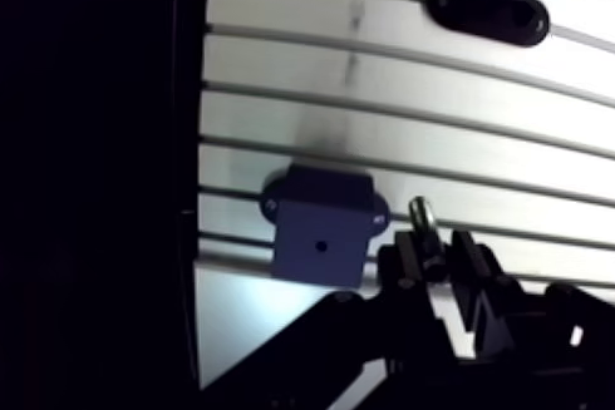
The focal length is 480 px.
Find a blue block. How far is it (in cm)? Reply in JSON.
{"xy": [319, 231], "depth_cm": 37.3}
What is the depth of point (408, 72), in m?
0.385
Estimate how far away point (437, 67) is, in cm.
38.2
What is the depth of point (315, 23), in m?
0.367
